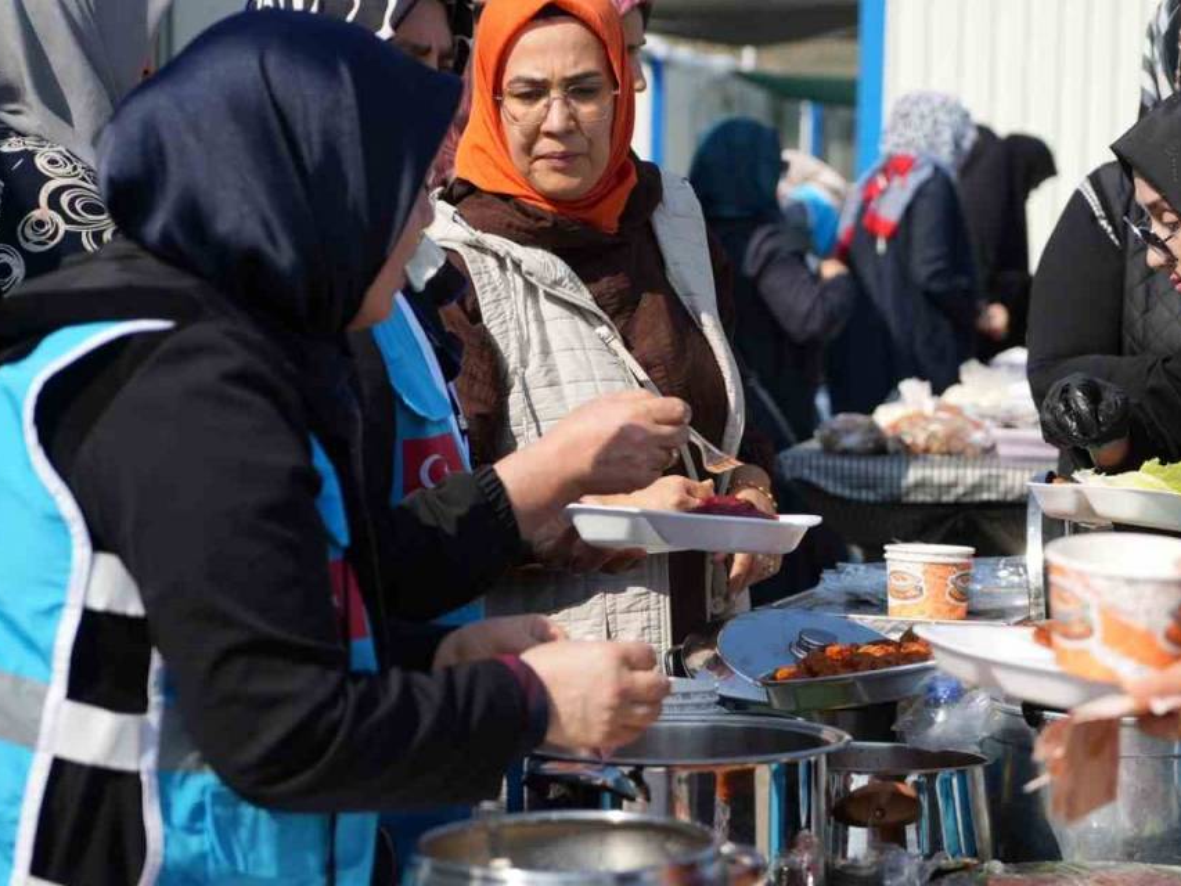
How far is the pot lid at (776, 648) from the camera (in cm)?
252.3
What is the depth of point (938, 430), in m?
4.949
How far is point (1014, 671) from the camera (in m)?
1.537
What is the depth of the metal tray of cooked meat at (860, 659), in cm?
234.0
